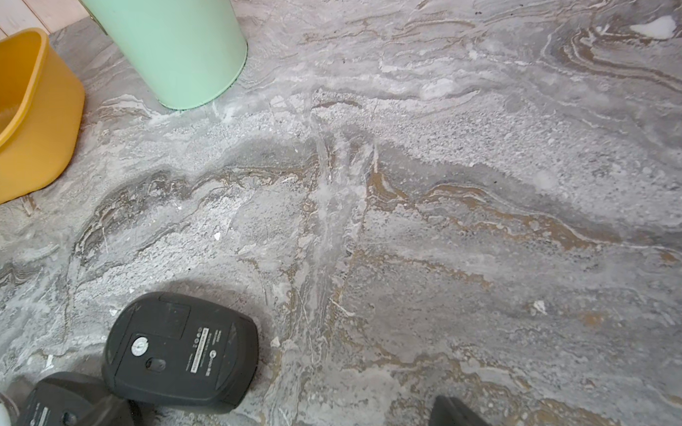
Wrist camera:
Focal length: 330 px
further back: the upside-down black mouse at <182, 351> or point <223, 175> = point <223, 175>
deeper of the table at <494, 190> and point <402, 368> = table at <494, 190>
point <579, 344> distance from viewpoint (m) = 0.18
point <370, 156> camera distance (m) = 0.25
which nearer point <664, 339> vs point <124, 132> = point <664, 339>
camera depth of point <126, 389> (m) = 0.17
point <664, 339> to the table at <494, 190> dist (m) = 0.10
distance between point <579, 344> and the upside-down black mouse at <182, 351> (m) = 0.21
